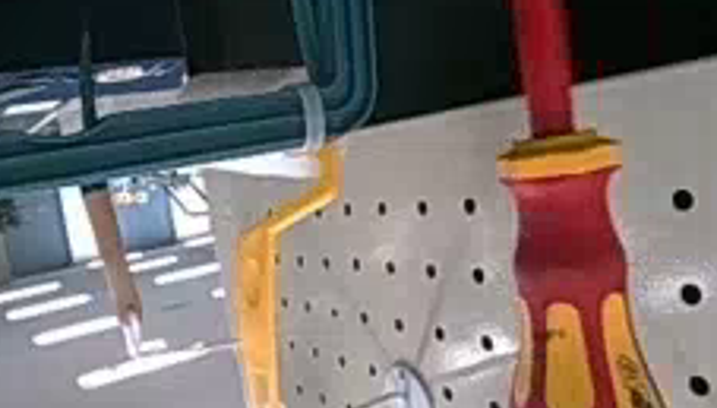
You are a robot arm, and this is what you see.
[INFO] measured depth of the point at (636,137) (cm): 23
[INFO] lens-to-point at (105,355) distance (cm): 410
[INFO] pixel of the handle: (112,251)
